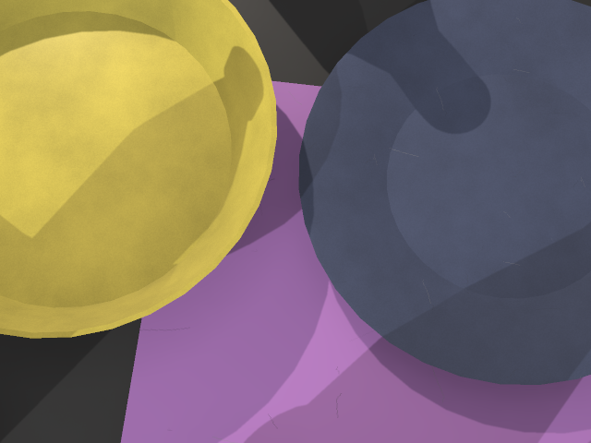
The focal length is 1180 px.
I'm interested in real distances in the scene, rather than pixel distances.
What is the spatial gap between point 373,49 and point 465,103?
0.207 feet

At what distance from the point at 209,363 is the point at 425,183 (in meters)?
0.16

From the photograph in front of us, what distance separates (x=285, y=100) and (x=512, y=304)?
0.584 ft

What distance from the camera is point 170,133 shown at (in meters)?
0.69

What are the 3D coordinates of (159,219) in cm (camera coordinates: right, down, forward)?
(-7.8, -0.1, 66.9)

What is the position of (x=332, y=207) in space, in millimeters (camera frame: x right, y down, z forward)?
(21, -8, 662)

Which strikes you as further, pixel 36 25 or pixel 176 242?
pixel 36 25

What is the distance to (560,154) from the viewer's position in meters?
0.68

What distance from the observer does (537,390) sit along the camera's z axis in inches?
25.29

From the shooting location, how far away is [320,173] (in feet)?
2.19

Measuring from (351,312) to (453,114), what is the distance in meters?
0.13

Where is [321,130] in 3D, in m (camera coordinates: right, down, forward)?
(0.015, -0.052, 0.675)

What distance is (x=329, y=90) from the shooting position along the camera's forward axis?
682 mm

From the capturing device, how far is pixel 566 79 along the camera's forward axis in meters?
0.69

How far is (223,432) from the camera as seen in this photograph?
0.63m

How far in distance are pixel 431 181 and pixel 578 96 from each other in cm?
10.3

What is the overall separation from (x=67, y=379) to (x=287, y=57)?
0.23 metres

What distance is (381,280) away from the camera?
2.132 feet

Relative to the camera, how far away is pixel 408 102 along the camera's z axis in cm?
69.1
